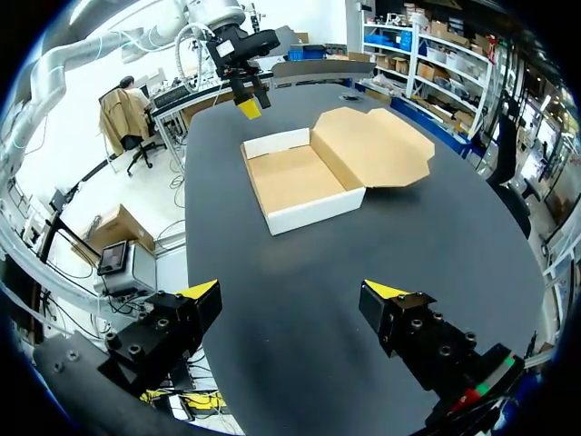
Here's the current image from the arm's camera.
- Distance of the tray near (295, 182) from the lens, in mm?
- It's roughly 323 mm from the lens.
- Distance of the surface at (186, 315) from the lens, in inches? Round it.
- Estimated at 3 in.
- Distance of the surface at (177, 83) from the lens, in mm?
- Roughly 1417 mm.
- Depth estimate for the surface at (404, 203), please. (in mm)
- Roughly 282 mm.
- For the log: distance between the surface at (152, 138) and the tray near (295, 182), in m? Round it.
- I'd say 3.14 m.
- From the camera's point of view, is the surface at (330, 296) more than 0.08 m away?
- yep
